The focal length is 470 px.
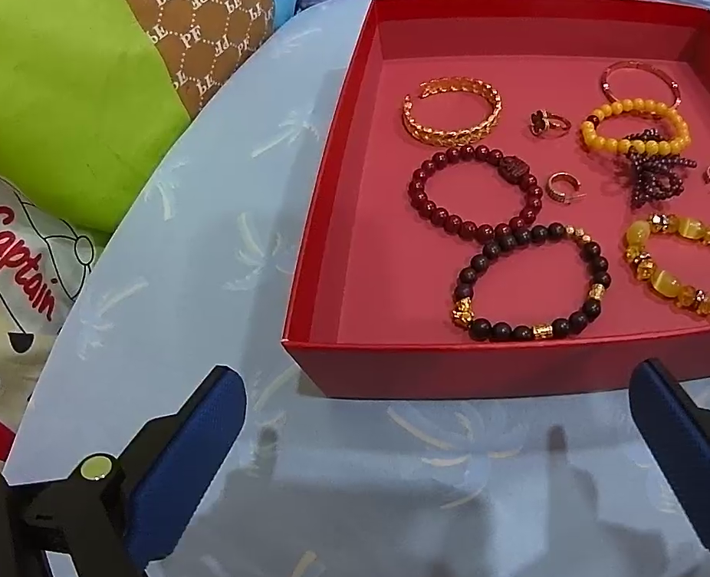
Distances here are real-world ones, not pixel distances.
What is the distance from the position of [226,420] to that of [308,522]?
0.240 feet

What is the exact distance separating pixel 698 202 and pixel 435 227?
0.452 feet

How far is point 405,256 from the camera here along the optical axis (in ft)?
0.69

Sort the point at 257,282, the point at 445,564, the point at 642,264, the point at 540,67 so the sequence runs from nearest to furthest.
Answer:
the point at 445,564 < the point at 642,264 < the point at 257,282 < the point at 540,67

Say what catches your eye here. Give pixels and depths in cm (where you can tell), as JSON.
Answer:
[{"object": "chunky yellow bracelet", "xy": [683, 228]}, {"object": "yellow bead bracelet", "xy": [632, 145]}, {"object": "dark red bead bracelet", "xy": [424, 196]}, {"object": "gold chain cuff", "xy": [451, 110]}, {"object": "shallow red tray", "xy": [585, 357], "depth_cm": 13.0}, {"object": "thin rose bangle", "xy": [640, 70]}]

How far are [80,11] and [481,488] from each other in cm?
31.9

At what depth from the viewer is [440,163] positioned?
23.2 cm

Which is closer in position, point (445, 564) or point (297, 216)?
point (445, 564)

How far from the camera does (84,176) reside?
0.25 meters

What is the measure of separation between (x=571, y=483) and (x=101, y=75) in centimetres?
31.9

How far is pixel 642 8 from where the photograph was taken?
0.746ft

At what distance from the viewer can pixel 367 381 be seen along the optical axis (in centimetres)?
15.9

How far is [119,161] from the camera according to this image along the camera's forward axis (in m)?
0.27

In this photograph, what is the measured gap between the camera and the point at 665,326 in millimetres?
164

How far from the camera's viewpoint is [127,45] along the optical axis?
0.25 meters

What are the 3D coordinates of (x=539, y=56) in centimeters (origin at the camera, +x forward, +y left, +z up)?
(27.5, -12.3, 15.7)

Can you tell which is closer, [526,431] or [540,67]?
[526,431]

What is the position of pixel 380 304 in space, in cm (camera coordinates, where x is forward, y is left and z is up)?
(19.9, -1.1, -0.7)
